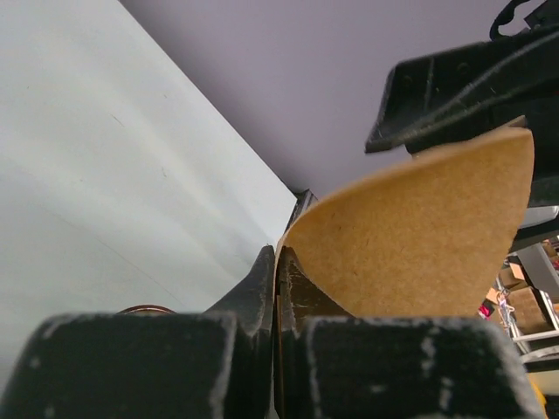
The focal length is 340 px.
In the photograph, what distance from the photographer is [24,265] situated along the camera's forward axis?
1.264ft

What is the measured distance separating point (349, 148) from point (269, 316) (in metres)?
0.778

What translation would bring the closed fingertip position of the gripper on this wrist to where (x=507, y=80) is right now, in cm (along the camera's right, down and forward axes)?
(11.5, -8.4, 2.1)

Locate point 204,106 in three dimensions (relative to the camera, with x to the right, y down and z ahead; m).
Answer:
(-0.172, -0.234, 0.752)

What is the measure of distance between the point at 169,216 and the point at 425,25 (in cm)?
58.7

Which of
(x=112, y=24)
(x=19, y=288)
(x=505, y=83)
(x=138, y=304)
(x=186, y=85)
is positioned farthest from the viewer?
(x=186, y=85)

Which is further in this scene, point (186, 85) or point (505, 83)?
point (186, 85)

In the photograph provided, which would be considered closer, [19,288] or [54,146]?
[19,288]

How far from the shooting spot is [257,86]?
78.7cm

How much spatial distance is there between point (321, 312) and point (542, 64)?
0.577 ft

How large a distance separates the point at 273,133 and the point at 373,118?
0.791 feet

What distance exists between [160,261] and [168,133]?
0.255 m

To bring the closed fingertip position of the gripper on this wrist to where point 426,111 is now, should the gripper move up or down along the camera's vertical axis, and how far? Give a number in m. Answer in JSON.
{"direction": "up", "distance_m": 0.070}

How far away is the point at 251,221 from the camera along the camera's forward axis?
0.708m

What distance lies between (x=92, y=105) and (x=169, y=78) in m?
0.207

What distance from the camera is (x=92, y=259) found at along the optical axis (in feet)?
1.450

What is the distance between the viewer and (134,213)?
0.516 meters

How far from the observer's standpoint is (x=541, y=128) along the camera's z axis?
7.34 inches

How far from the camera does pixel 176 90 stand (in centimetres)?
70.4

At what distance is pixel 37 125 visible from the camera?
46.1 centimetres

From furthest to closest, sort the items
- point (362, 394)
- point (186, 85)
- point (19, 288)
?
1. point (186, 85)
2. point (19, 288)
3. point (362, 394)

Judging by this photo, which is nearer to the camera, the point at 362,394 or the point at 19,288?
the point at 362,394

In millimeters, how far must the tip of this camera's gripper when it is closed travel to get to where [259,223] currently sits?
578

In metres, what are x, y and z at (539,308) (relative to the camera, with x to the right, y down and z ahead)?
(2.224, 0.837, 2.928)

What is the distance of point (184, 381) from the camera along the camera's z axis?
0.031 m

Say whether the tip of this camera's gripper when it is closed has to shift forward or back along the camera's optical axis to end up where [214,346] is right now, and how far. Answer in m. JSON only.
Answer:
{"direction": "back", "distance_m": 0.116}

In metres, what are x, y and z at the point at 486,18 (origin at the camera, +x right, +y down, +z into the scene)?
(0.370, -0.350, 0.613)
